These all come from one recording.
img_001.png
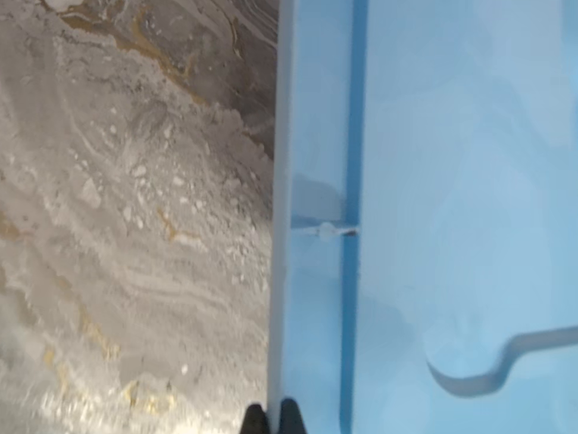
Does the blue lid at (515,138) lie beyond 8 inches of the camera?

nope

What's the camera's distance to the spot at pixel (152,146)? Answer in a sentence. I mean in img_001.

The spot at pixel (152,146) sits about 6.3 inches away.

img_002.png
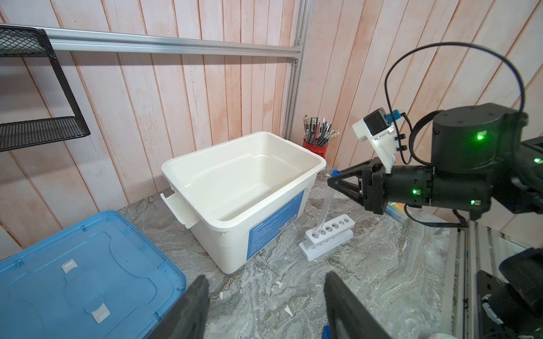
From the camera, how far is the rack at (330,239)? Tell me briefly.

Roughly 18.0 inches from the viewpoint.

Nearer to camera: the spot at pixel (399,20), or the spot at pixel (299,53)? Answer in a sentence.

The spot at pixel (399,20) is nearer the lens.

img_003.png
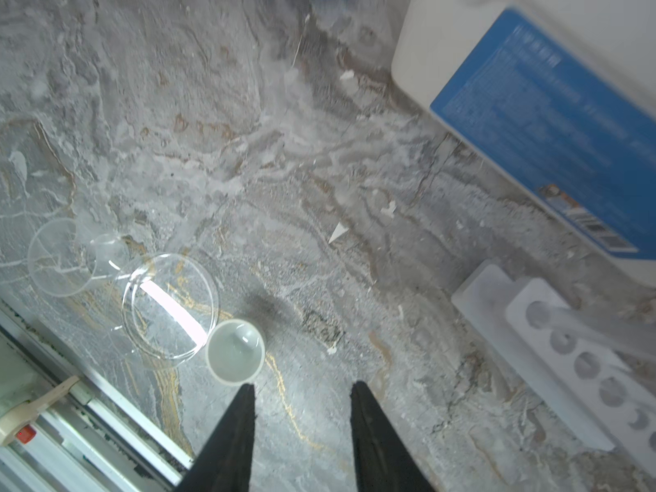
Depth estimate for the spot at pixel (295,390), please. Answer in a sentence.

It's roughly 9.3 inches from the lens.

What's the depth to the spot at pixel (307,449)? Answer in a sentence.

I'd estimate 9.2 inches.

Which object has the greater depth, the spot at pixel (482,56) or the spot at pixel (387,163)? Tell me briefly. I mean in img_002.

The spot at pixel (482,56).

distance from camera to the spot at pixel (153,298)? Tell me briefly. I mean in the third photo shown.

Looks like 9.0 inches.

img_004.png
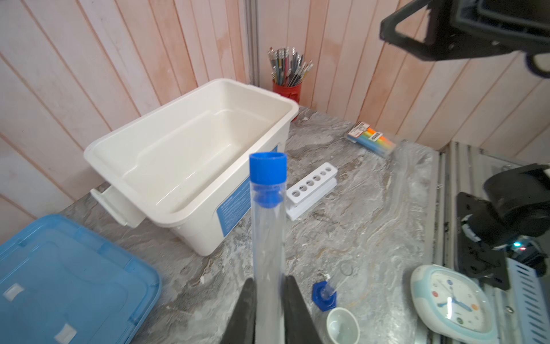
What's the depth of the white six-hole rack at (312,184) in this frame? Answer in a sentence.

The camera is 16.9 inches from the white six-hole rack at (312,184).

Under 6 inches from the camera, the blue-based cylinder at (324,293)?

nope

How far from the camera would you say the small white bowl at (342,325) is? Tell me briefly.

Approximately 11.6 inches.

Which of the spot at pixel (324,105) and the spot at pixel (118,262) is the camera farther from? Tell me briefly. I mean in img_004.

the spot at pixel (324,105)

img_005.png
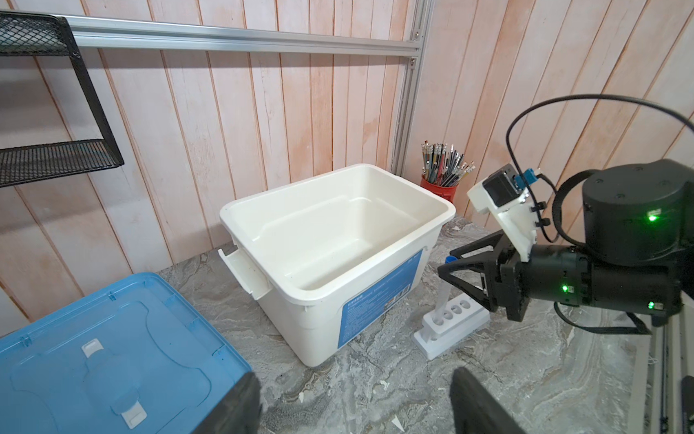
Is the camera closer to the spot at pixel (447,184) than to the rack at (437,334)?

nope

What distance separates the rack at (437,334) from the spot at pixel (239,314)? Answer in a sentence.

The distance is about 12.9 inches.

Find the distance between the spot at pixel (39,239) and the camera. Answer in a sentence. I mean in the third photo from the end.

It's roughly 8.8 inches from the lens.

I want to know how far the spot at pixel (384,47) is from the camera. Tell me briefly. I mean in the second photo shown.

About 24.3 inches from the camera.

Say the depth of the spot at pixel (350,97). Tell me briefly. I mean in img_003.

9.7 inches, roughly.

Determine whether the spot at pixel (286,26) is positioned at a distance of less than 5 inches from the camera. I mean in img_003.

nope

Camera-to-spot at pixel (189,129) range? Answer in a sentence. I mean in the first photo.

The spot at pixel (189,129) sits about 6.4 inches away.

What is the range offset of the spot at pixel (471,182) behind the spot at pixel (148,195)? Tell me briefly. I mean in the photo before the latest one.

Estimated 3.1 inches.

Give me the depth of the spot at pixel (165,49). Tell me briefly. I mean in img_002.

Estimated at 16.9 inches.

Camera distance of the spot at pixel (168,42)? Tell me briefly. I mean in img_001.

Depth: 6.2 inches.

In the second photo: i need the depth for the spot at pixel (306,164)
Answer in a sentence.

I'd estimate 20.2 inches.

